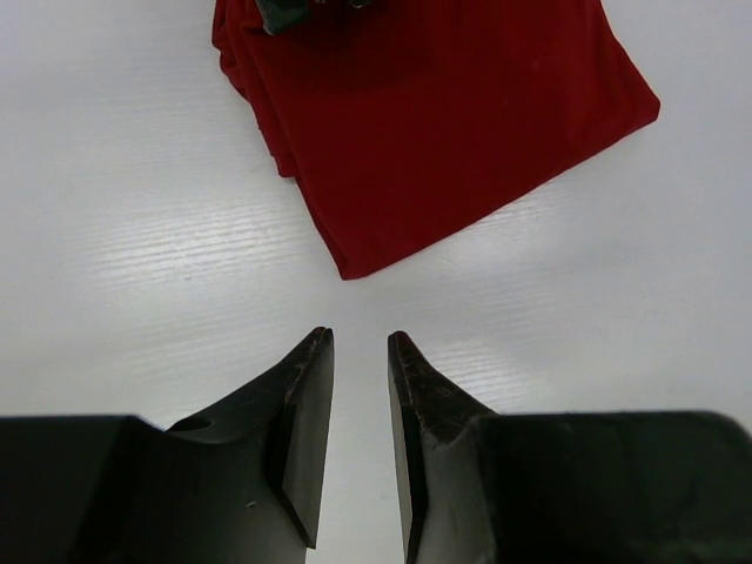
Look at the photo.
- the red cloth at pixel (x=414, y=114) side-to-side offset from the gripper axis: right by 28 mm
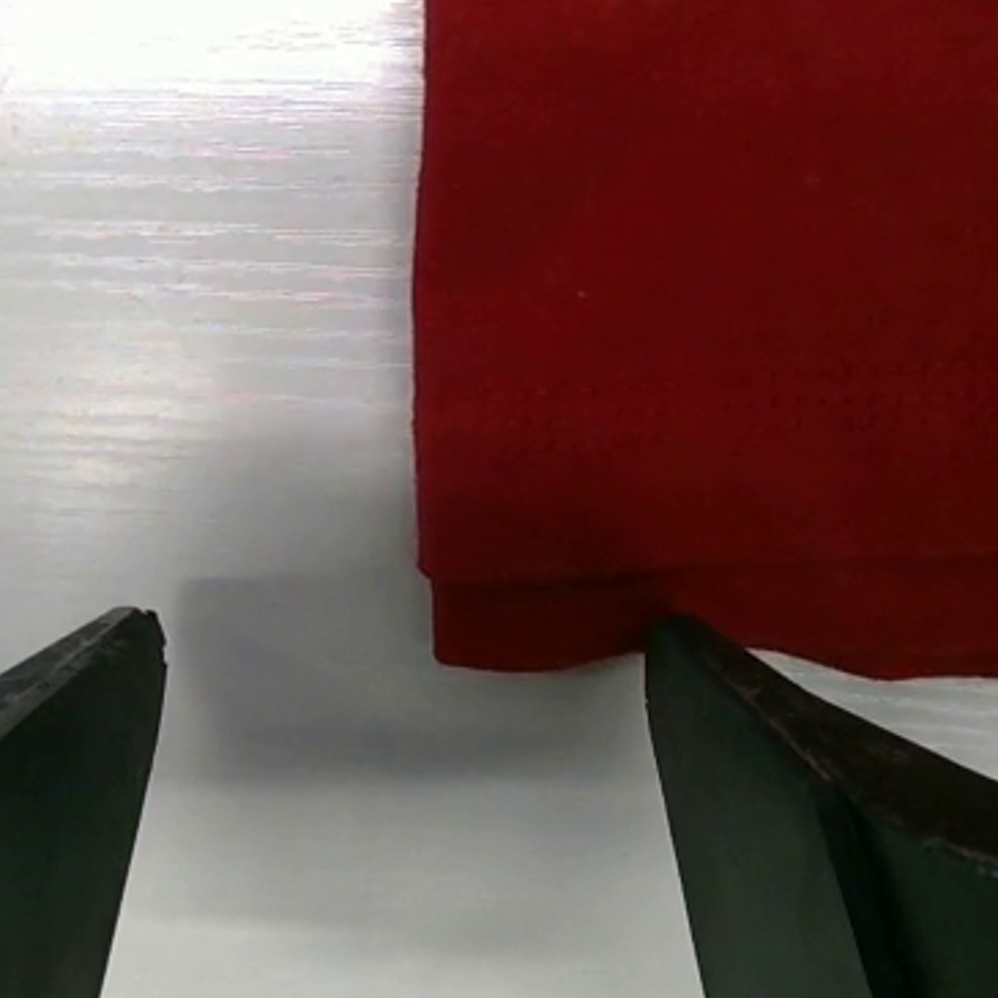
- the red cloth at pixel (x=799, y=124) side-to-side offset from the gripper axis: right by 48 mm
